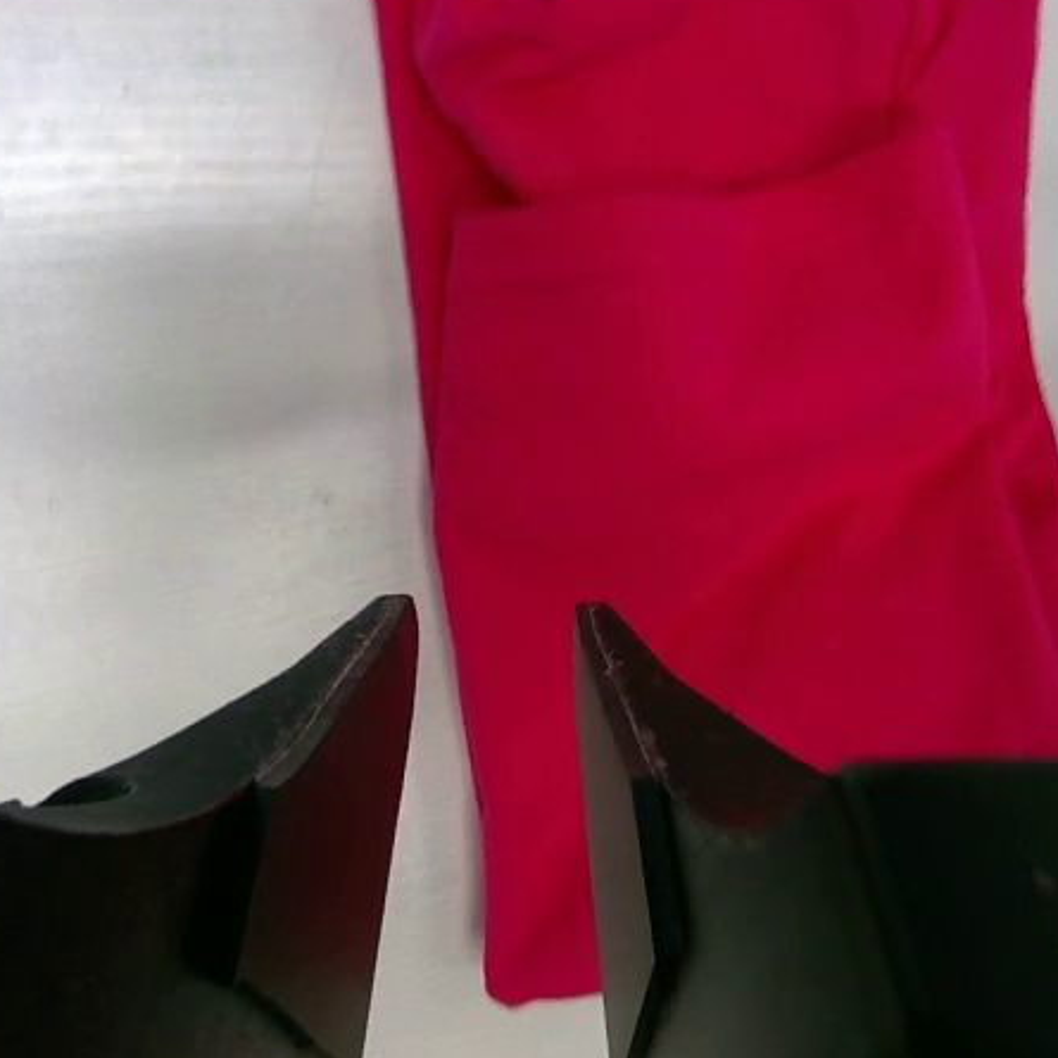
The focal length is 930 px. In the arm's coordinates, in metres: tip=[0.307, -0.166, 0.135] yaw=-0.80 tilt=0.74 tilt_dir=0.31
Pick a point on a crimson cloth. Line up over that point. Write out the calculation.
Crimson cloth: pixel (714, 162)
Spot straight below the gripper: (348, 480)
Error right in the image: about 0.096 m
Error up in the image: about 0.085 m
Image right, in the arm's axes = (cos(yaw), sin(yaw)) = (cos(-0.80), sin(-0.80)) = (0.697, -0.717)
Image up, in the arm's axes = (-sin(yaw), cos(yaw)) = (0.717, 0.697)
Move = error right * image right + error up * image up = 0.096 * (0.697, -0.717) + 0.085 * (0.717, 0.697) = (0.128, -0.010) m
Goal = tip + move = (0.307, -0.166) + (0.128, -0.010) = (0.435, -0.176) m
Distance to move = sqrt(0.128^2 + (-0.010)^2) = 0.128 m
Lined up before the move (within 0.02 m)? 0.128 >= 0.02, so no
